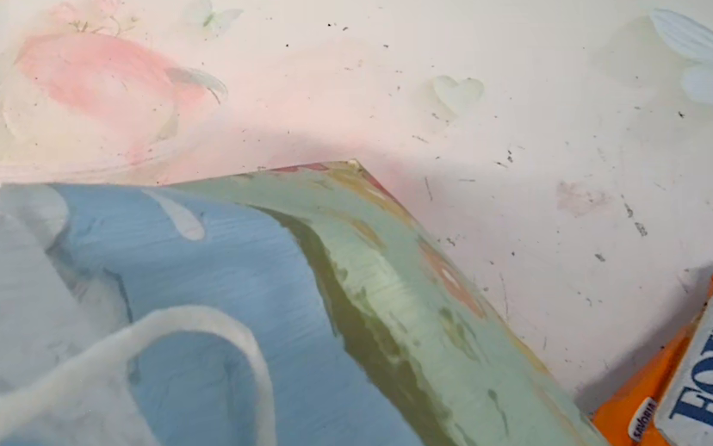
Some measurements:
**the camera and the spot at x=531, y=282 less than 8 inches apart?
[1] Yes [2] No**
[2] No

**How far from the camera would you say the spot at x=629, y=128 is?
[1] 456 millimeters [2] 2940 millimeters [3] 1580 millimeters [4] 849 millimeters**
[1] 456 millimeters

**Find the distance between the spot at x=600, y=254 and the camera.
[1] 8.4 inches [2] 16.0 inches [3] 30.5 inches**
[2] 16.0 inches

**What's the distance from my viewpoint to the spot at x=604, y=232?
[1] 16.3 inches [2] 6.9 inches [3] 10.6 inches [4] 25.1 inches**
[1] 16.3 inches

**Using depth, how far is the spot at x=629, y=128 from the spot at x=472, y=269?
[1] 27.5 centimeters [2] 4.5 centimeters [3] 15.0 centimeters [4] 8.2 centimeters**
[3] 15.0 centimeters

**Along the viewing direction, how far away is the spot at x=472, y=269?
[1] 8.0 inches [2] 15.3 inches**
[2] 15.3 inches

